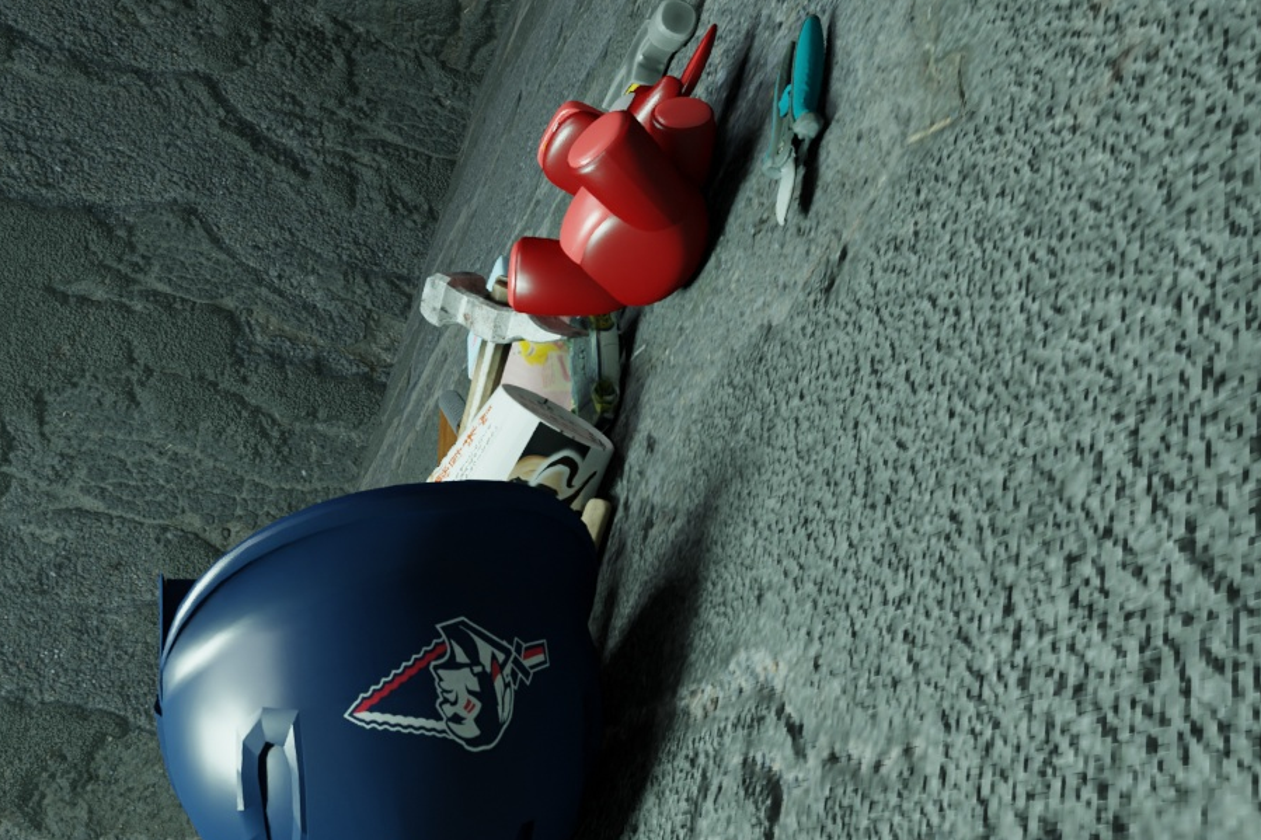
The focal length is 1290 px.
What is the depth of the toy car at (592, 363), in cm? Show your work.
Edges: (594, 315), (599, 428)
Actual size ≈ 8.0 cm
Size in pixels = √((599 - 594)² + (428 - 315)²) = 113 px
Distance from the camera = focal length × actual size / size in pixels = 1290 × 8.0 / 113 = 91.3 cm
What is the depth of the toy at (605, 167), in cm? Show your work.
Edges: (713, 26), (515, 310)
Actual size ≈ 22.6 cm
Size in pixels = √((713 - 515)² + (310 - 26)²) = 346 px
Distance from the camera = focal length × actual size / size in pixels = 1290 × 22.6 / 346 = 84.3 cm
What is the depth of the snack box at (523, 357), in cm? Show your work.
Edges: (502, 255), (573, 409)
Actual size ≈ 13.2 cm
Size in pixels = √((573 - 502)² + (409 - 255)²) = 170 px
Distance from the camera = focal length × actual size / size in pixels = 1290 × 13.2 / 170 = 100.2 cm
